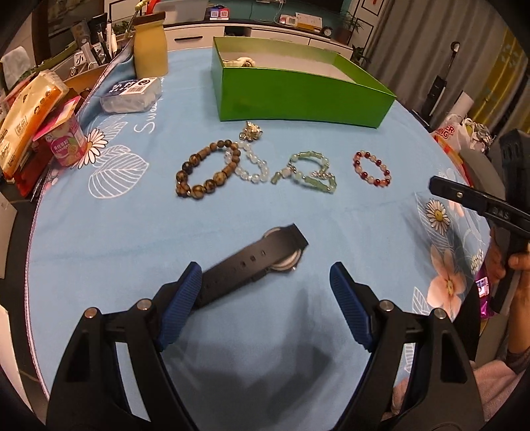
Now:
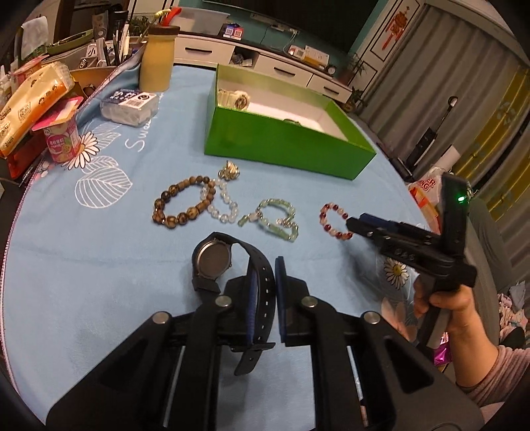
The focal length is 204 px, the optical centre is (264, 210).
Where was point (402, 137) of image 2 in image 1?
[412, 88]
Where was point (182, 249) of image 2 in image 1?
[214, 219]
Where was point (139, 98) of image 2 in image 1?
[140, 84]
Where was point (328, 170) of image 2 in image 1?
[351, 119]
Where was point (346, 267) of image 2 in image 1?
[391, 216]
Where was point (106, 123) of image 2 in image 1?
[110, 117]
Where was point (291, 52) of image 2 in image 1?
[282, 21]
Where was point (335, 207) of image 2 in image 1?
[367, 155]
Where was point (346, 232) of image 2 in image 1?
[383, 179]
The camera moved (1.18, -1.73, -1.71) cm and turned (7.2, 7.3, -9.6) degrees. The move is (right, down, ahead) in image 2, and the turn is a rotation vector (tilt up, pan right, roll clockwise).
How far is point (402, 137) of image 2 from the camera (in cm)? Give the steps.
Same point in image 1: (412, 88)
Lens distortion: too large to triangulate
Depth by eye ≈ 195.8 cm
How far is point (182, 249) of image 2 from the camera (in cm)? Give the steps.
Same point in image 1: (214, 219)
Lens distortion: too large to triangulate
Depth by eye ≈ 17.1 cm
